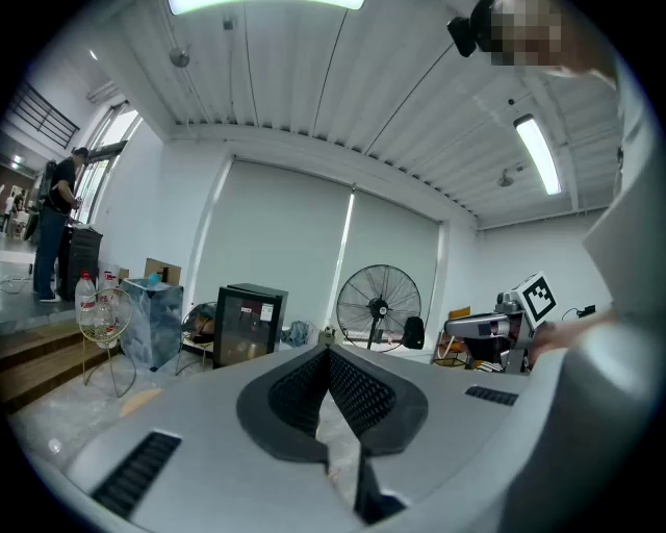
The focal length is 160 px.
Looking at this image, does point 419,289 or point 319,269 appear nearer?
point 319,269

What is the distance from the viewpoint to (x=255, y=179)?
1.79 metres

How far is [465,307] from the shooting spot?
231.2 centimetres

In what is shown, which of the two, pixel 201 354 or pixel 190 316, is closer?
pixel 190 316

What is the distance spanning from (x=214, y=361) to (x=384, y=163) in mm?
2777

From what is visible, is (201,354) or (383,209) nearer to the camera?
(201,354)

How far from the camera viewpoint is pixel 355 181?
6.699 feet

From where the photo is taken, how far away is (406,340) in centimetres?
215.0

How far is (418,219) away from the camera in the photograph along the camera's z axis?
2.37m

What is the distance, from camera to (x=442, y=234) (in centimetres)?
241.1

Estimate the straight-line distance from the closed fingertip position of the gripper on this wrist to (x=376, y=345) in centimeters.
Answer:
234.1

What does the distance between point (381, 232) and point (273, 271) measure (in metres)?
1.57

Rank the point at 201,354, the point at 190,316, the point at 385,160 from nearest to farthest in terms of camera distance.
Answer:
the point at 190,316 < the point at 201,354 < the point at 385,160

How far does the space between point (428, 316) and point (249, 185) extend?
3358mm

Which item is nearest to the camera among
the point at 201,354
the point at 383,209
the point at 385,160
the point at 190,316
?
the point at 190,316

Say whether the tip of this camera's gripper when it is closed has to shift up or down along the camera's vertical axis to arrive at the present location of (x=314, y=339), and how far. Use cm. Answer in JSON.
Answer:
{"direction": "down", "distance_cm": 79.5}

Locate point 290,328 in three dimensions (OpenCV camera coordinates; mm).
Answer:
(-479, 741, 1787)

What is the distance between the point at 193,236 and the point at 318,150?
1.82 m

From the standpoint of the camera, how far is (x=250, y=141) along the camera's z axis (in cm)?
153.3

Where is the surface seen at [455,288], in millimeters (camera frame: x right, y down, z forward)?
(2123, 374, 2256)

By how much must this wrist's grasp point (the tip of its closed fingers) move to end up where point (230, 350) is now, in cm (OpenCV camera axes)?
(-65.2, 48.4, 73.1)

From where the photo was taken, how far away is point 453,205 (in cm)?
220.9

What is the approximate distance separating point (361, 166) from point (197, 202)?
207.9 centimetres

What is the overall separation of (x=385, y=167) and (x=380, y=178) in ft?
0.66

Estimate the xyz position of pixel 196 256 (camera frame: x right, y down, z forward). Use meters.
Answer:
(-1.582, -0.122, 1.517)

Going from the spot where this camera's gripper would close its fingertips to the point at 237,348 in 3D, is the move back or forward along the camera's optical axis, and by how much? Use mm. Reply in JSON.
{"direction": "forward", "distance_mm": 745}

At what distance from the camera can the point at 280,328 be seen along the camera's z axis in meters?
1.06
